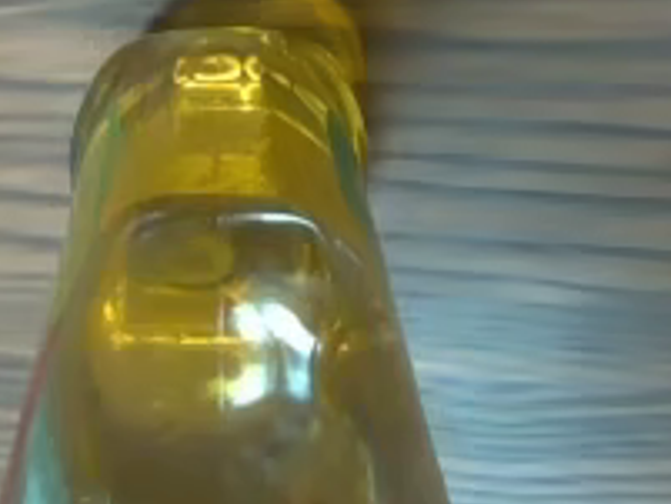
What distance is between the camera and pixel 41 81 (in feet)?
0.614

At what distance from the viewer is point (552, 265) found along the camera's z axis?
191mm

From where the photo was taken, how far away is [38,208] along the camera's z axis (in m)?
0.199

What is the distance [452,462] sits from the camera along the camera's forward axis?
0.706 feet

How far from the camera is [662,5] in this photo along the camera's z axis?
16.8cm

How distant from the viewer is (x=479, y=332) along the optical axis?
0.200 metres

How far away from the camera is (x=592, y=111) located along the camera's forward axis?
177 mm

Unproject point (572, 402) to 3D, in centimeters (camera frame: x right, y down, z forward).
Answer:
(4.3, 2.8, 20.4)

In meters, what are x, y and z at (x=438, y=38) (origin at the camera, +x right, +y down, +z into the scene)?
(0.016, -0.034, 0.174)

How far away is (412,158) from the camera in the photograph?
185 millimetres

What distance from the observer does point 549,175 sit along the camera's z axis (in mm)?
184

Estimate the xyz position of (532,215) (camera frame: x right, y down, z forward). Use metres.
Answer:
(0.033, -0.006, 0.187)
